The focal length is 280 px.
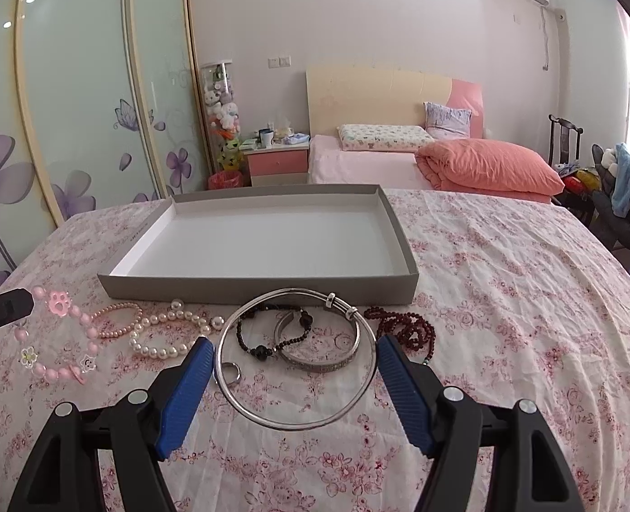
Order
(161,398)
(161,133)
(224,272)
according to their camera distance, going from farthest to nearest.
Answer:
(161,133) → (224,272) → (161,398)

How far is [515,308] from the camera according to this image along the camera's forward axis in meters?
0.23

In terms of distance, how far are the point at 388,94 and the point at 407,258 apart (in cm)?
211.4

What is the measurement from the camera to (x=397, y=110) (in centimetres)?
193.3

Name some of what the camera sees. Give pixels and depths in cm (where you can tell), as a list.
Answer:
- pink bead bracelet (65,336)
- empty grey box (258,286): 22.9 cm
- silver bangle (296,358)
- floral cloth (500,336): 20.0 cm

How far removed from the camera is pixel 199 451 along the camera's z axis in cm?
13.6

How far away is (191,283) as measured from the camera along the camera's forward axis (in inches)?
9.09

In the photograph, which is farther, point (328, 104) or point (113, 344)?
point (328, 104)

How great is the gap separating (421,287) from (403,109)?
7.019ft

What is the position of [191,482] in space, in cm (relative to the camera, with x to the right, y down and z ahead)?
(-7.4, 14.0, 11.7)

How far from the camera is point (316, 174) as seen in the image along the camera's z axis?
1417 millimetres

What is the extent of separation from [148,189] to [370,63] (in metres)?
1.84

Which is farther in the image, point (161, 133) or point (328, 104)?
point (328, 104)

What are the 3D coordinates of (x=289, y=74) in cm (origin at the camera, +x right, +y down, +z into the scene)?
(-17.5, -143.0, 185.1)

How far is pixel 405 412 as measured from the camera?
0.08 meters

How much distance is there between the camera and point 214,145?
2.00 metres

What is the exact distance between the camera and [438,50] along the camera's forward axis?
5.445ft

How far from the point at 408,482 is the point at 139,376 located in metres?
0.21
